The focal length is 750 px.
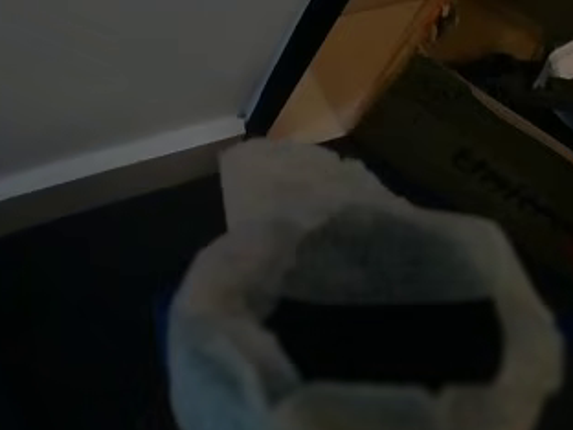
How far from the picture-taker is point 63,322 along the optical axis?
2.044 feet

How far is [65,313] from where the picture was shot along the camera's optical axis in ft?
2.055

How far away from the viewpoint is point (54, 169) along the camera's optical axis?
1.920ft

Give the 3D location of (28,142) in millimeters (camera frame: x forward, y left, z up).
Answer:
(528, 185, 52)

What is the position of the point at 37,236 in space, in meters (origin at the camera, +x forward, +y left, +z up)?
(0.643, 0.217, -0.018)

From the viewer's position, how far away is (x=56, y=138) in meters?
0.542

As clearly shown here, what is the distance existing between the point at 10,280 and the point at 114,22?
11.43 inches

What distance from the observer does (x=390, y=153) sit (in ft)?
2.528

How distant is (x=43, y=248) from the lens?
2.103ft

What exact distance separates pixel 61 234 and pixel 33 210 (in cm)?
4.2

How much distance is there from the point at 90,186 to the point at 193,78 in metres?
0.146

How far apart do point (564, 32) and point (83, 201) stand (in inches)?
22.76

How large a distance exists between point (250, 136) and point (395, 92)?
138mm

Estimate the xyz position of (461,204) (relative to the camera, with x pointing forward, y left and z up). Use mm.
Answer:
(772, -177, 10)

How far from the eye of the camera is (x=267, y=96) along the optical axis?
2.015 ft

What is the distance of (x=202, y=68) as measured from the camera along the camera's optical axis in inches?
21.19

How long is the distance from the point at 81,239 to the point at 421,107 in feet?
1.073

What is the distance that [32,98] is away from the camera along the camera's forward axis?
468mm
